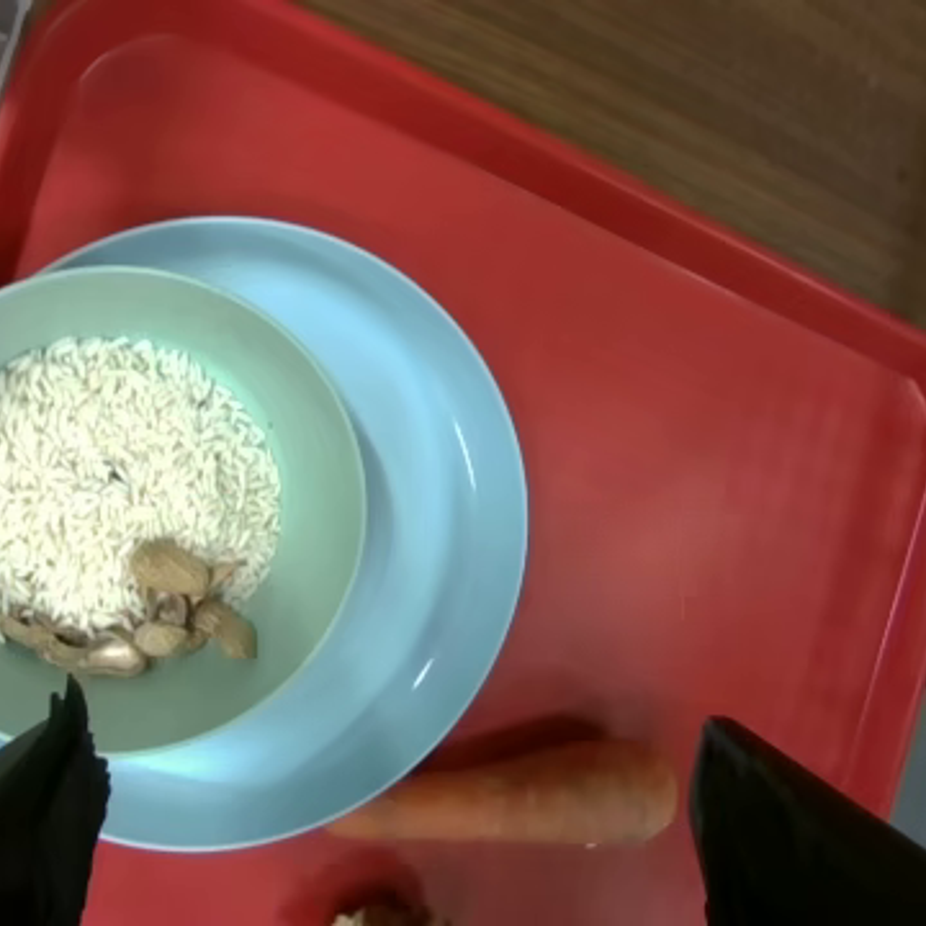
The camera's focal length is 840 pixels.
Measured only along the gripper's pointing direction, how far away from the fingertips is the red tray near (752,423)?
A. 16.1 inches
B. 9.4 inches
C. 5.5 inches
B

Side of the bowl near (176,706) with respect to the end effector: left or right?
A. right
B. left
B

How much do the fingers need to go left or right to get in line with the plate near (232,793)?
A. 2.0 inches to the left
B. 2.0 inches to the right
A

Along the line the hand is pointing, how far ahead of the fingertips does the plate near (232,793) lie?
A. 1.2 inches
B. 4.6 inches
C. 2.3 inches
B

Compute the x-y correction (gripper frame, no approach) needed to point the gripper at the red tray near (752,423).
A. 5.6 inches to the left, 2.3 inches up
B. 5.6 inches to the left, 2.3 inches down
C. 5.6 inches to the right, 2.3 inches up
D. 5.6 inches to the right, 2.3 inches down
D

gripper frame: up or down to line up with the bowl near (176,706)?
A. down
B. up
A

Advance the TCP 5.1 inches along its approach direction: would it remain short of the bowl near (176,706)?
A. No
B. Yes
A

